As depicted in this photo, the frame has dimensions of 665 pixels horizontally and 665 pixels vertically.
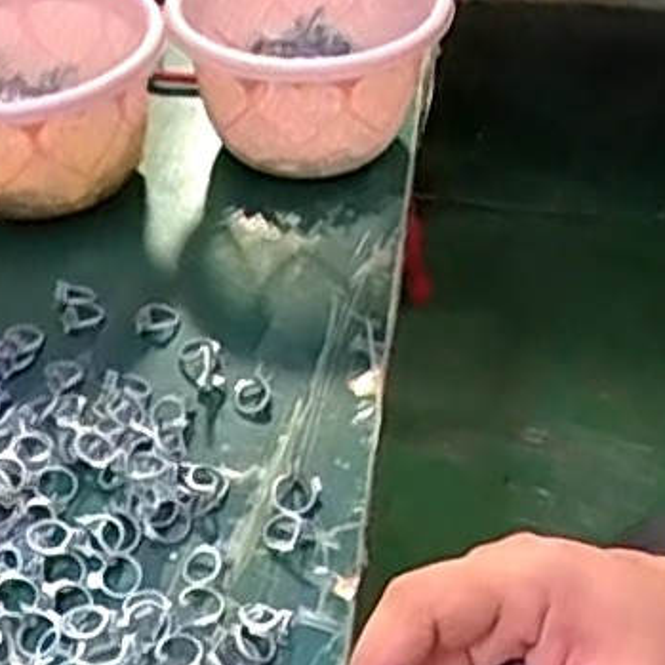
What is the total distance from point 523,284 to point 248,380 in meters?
1.00

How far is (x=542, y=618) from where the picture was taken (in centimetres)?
29.2

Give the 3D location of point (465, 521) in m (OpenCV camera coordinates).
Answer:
(0.160, 0.227, 1.275)

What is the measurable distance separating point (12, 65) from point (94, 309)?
17.3cm

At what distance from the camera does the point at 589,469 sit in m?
1.38

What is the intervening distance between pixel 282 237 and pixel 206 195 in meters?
0.05

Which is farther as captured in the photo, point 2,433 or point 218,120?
point 218,120

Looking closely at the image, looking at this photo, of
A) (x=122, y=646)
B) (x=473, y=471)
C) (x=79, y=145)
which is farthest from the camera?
(x=473, y=471)

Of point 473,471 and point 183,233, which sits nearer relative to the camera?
point 183,233

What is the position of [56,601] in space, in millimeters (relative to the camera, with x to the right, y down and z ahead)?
(-107, 104, 396)

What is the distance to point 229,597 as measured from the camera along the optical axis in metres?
0.40

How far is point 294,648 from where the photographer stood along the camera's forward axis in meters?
0.39

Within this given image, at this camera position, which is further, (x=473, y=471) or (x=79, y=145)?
(x=473, y=471)

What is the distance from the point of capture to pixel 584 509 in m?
1.36

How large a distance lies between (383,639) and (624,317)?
3.917 ft

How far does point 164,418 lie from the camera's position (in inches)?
18.13

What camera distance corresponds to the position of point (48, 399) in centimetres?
47.5

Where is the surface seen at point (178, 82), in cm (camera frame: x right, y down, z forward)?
(-9.3, -14.9, 64.2)

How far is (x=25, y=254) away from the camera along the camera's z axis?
557mm

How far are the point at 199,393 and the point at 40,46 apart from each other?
246 millimetres

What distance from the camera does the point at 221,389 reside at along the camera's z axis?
1.571 feet

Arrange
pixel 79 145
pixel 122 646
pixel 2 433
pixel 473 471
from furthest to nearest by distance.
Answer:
pixel 473 471 > pixel 79 145 > pixel 2 433 > pixel 122 646

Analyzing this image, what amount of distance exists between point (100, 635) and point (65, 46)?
350 mm
